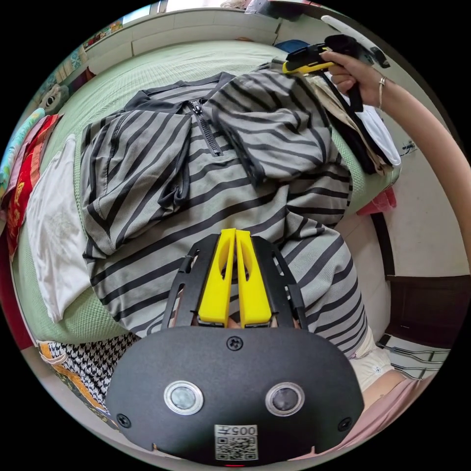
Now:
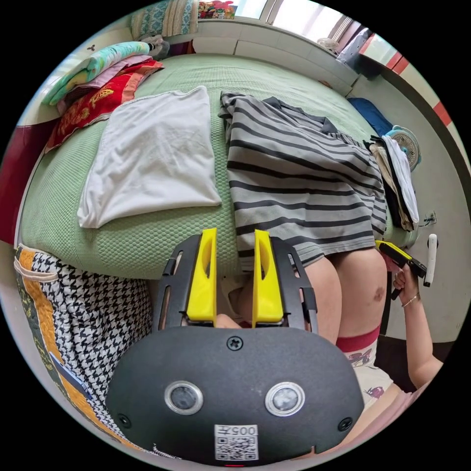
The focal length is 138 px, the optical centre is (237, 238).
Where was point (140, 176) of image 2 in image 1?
[58, 271]
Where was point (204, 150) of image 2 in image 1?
[72, 227]
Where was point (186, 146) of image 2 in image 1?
[63, 231]
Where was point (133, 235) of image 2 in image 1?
[78, 317]
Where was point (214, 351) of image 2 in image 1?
on the gripper
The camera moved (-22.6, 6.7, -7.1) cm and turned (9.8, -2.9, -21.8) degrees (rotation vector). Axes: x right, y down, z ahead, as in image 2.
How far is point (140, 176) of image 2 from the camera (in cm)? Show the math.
Same point in image 1: (58, 271)
Lens distortion: too large to triangulate
Depth by eye ≈ 22.7 cm
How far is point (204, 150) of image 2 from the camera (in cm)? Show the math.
Same point in image 1: (72, 227)
Lens distortion: too large to triangulate
Depth by eye ≈ 24.6 cm
